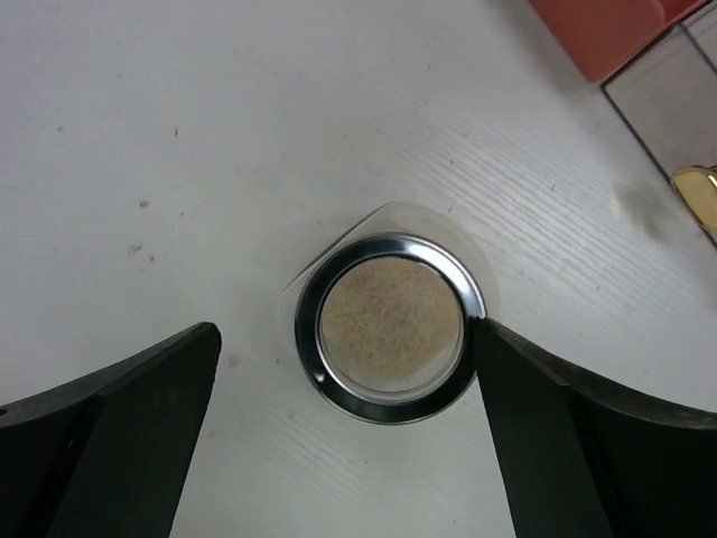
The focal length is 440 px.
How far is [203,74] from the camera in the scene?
261 millimetres

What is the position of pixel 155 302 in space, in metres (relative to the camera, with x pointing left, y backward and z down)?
(0.123, -0.263, 0.018)

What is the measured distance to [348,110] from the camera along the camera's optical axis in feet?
0.847

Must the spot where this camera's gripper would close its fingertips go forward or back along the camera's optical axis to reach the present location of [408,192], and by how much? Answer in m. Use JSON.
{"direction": "forward", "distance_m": 0.108}

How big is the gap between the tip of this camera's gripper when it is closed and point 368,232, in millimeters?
117

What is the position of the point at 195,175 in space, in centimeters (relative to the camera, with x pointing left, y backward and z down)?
(9.8, -26.2, -5.7)

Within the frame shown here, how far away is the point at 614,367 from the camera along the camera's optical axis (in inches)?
9.94

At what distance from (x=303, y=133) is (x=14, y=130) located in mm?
177

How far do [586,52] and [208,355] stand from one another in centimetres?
24.5

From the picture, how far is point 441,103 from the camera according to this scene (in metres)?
0.256

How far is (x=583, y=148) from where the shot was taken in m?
0.253

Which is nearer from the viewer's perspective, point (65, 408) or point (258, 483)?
point (65, 408)

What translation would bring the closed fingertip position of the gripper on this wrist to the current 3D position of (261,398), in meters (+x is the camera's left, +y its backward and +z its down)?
(0.053, -0.111, 0.055)

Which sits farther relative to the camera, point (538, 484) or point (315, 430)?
point (315, 430)

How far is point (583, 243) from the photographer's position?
253mm

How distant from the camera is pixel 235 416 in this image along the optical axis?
0.856ft

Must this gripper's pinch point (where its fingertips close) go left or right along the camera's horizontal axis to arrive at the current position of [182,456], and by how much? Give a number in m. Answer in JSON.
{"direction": "left", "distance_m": 0.043}

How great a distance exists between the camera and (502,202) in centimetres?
25.5

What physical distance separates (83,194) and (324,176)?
0.146 m

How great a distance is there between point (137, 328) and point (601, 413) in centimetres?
25.8

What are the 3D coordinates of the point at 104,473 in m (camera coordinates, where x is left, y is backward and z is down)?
(0.049, -0.084, 0.039)

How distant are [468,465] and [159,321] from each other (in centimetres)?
20.1

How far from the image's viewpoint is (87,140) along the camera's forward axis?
10.39 inches

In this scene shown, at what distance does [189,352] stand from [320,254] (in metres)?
0.140
